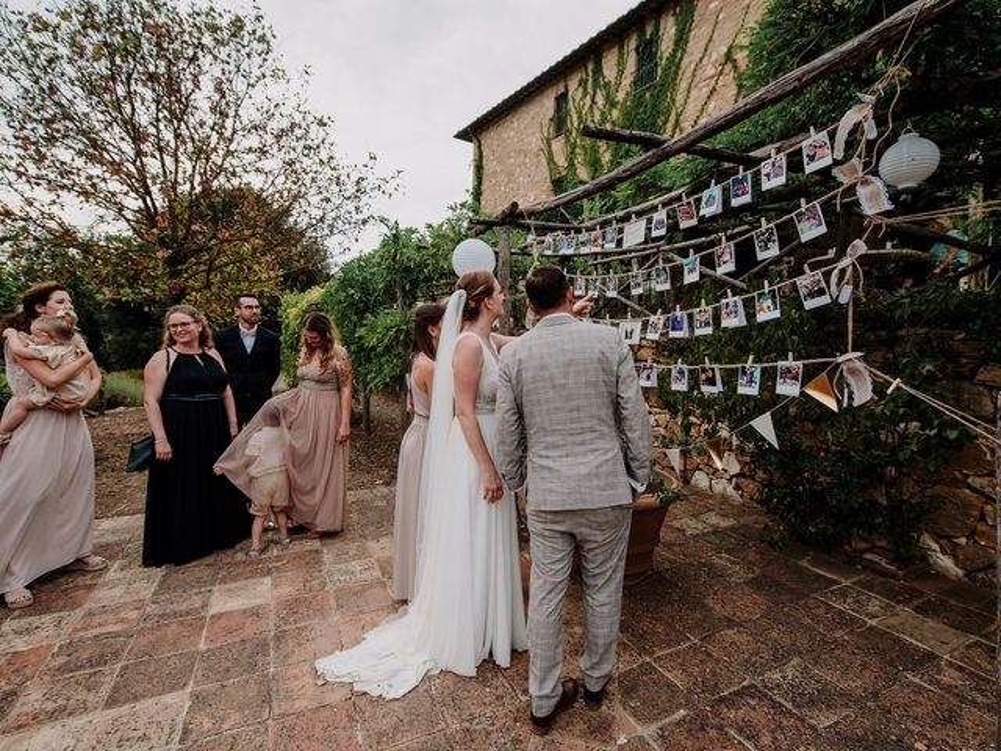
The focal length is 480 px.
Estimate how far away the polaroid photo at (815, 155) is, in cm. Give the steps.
Edges: (812, 134), (822, 168)
Real size ~ 18.9 cm
Apparent size = sqrt((822 - 812)**2 + (168 - 134)**2) = 35 px
Depth = focal length * real size / apparent size = 480 * 18.9 / 35 = 259.2 cm
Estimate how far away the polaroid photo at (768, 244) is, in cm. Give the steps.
Edges: (763, 225), (769, 258)
Real size ~ 21.5 cm
Apparent size = sqrt((769 - 763)**2 + (258 - 225)**2) = 34 px
Depth = focal length * real size / apparent size = 480 * 21.5 / 34 = 303.5 cm
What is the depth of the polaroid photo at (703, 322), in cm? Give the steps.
Edges: (702, 304), (702, 335)
Real size ~ 24.1 cm
Apparent size = 335 - 304 = 31 px
Depth = focal length * real size / apparent size = 480 * 24.1 / 31 = 373.2 cm
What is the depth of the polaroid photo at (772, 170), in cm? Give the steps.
Edges: (774, 155), (774, 189)
Real size ~ 19.7 cm
Apparent size = 189 - 155 = 34 px
Depth = focal length * real size / apparent size = 480 * 19.7 / 34 = 278.1 cm
